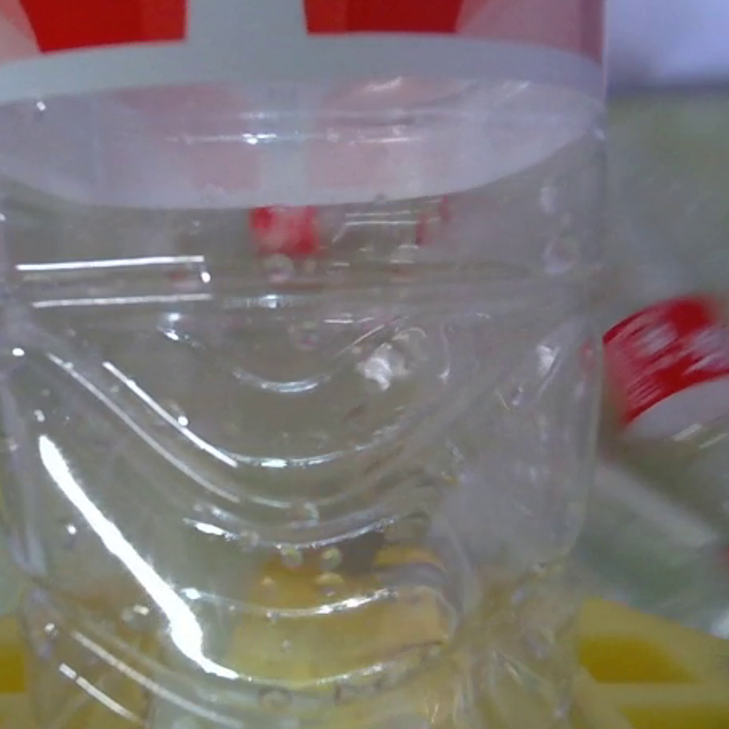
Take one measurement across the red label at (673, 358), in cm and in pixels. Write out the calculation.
Real size ≈ 4.3 cm
Edge pixels: (651, 307), (686, 387)
Apparent size = √((686 - 651)² + (387 - 307)²) = 87 px
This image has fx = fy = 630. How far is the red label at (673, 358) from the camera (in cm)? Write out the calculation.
Distance from the camera = focal length · real size / apparent size = 630 · 4.3 / 87 = 31.1 cm
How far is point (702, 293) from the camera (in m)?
0.362
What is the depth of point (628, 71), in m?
0.443
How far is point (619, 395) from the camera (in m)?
0.312
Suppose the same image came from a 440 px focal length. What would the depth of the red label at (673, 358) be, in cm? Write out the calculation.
Distance from the camera = focal length · real size / apparent size = 440 · 4.3 / 87 = 21.7 cm
